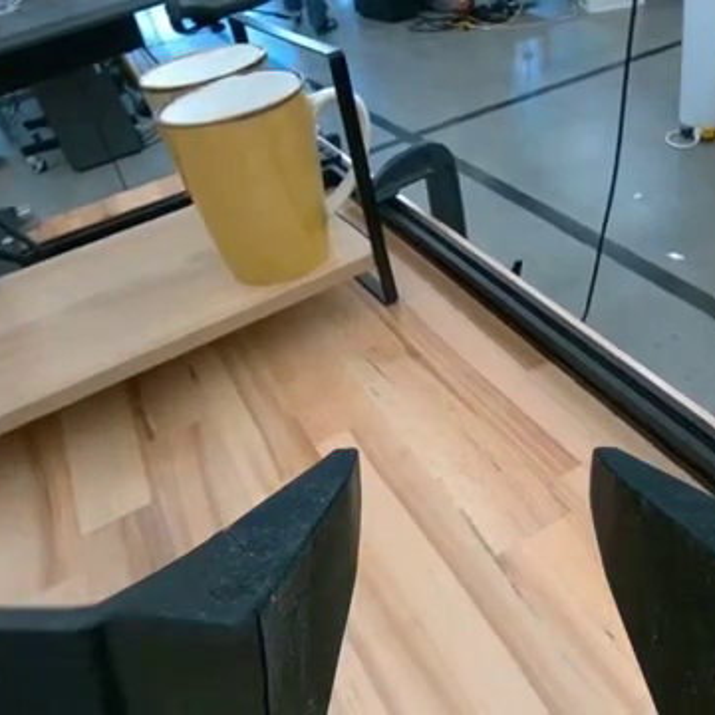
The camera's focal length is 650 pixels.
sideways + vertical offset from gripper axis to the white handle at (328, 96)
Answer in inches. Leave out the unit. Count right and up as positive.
[-2.8, 2.7]
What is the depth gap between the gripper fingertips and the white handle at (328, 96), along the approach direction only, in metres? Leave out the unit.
0.349
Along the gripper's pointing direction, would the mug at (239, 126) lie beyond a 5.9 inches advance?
Yes
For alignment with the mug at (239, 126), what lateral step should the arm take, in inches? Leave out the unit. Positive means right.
-4.6
